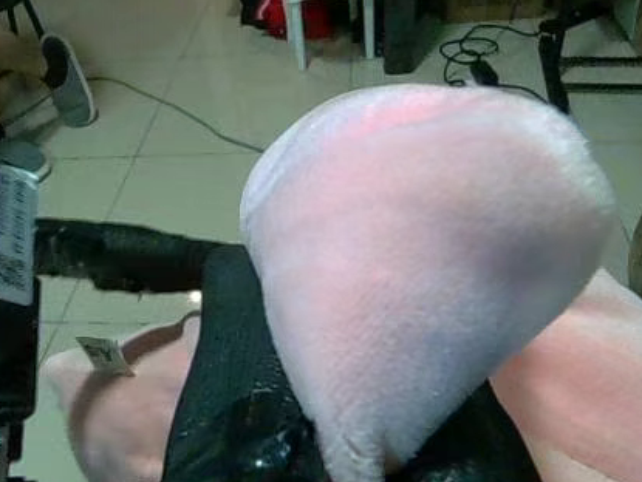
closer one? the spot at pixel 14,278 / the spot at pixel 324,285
The spot at pixel 324,285
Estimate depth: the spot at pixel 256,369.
Approximately 0.061 m
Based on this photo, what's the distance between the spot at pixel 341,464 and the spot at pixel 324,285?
Approximately 0.016 m
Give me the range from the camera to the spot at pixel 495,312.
Approximately 0.057 m
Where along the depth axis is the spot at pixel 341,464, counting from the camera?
Approximately 0.058 m
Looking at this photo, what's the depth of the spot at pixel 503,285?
Approximately 0.056 m
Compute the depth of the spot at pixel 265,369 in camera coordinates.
Approximately 0.061 m
